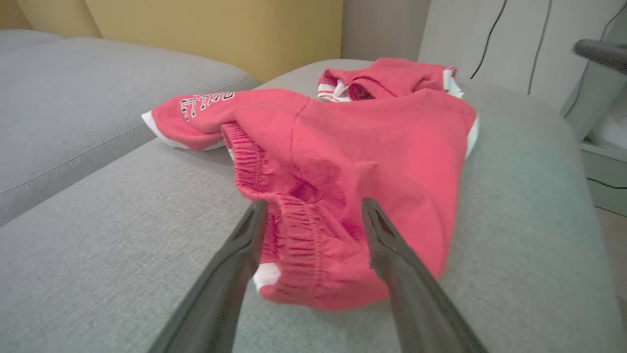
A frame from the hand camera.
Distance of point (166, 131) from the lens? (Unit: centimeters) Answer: 22.9 cm
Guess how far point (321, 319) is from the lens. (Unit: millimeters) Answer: 131 mm
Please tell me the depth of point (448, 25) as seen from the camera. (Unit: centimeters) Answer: 78.3 cm
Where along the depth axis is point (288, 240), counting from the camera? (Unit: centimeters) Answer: 11.4 cm
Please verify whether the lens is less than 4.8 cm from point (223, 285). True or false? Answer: False
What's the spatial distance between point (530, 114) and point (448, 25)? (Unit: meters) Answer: 0.652 m
